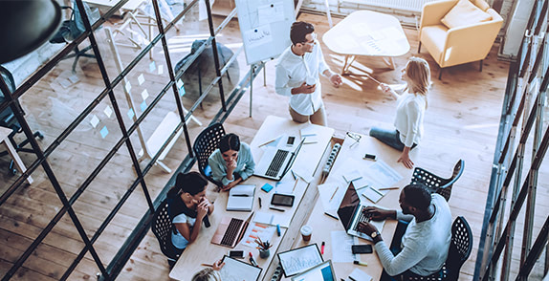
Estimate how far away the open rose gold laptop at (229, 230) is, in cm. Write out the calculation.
Edges: (211, 243), (252, 213)
True size across the view ≈ 40.1 cm
Apparent size = sqrt((252 - 211)^2 + (243 - 213)^2) = 51 px
Focal length ≈ 460 px
Distance from the camera = focal length * true size / apparent size = 460 * 40.1 / 51 = 361.7 cm
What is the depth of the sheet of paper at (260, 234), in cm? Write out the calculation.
Edges: (240, 243), (275, 227)
True size across the view ≈ 30.3 cm
Apparent size = sqrt((275 - 240)^2 + (243 - 227)^2) = 38 px
Distance from the camera = focal length * true size / apparent size = 460 * 30.3 / 38 = 366.8 cm
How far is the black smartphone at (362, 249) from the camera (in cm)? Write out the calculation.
Edges: (351, 249), (372, 248)
True size across the view ≈ 16.2 cm
Apparent size = sqrt((372 - 351)^2 + (249 - 248)^2) = 21 px
Distance from the camera = focal length * true size / apparent size = 460 * 16.2 / 21 = 354.9 cm
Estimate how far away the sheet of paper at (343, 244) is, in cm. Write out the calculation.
Edges: (343, 230), (343, 262)
True size across the view ≈ 24.5 cm
Apparent size = 262 - 230 = 32 px
Distance from the camera = focal length * true size / apparent size = 460 * 24.5 / 32 = 352.2 cm
